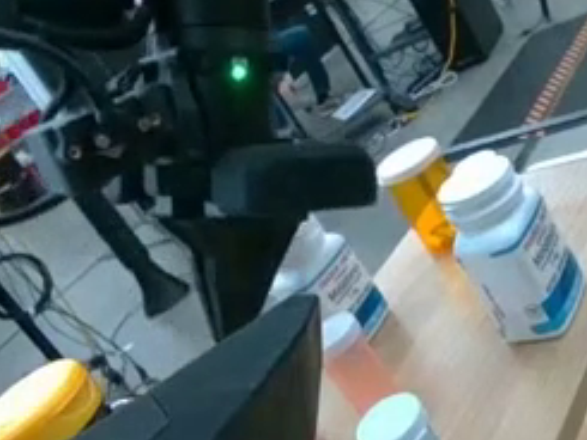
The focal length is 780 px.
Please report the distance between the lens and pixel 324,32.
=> 4.38 metres
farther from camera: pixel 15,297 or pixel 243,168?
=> Pixel 15,297
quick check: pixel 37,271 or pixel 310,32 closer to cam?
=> Pixel 37,271
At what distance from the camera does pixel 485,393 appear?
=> 0.36 metres
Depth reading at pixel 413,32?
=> 4.32 metres
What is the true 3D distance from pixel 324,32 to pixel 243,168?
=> 4.21 metres
